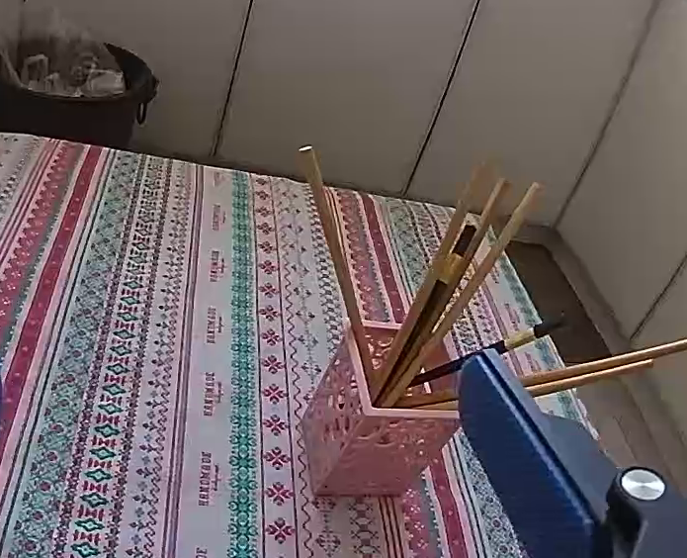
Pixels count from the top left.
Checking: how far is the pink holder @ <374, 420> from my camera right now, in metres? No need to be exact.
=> around 0.34 metres
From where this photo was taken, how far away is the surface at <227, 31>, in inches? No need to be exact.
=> around 38 inches
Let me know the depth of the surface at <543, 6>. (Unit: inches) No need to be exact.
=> around 41 inches
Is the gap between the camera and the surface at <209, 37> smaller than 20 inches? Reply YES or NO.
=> NO
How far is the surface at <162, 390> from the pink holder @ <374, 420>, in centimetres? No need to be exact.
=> around 16 centimetres
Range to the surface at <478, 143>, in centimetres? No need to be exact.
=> around 121 centimetres
